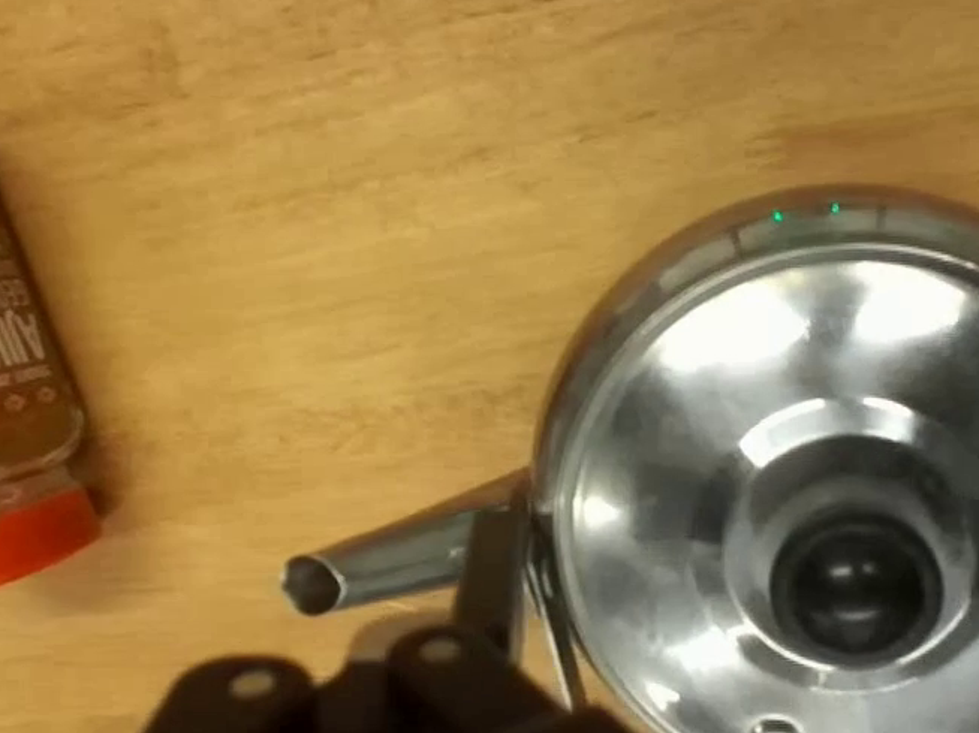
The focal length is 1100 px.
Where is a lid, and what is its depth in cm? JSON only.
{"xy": [852, 400], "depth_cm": 16.3}
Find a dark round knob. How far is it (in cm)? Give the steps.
Location: (852, 579)
Opposite edges: (773, 586), (939, 586)
Size in pixels = 939 − 773 = 166 px
True size ≈ 2.3 cm
Distance = focal length × true size / size in pixels = 1100 × 2.3 / 166 = 15.2 cm
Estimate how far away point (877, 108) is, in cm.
23.5
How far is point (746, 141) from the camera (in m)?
0.241
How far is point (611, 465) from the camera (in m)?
0.172
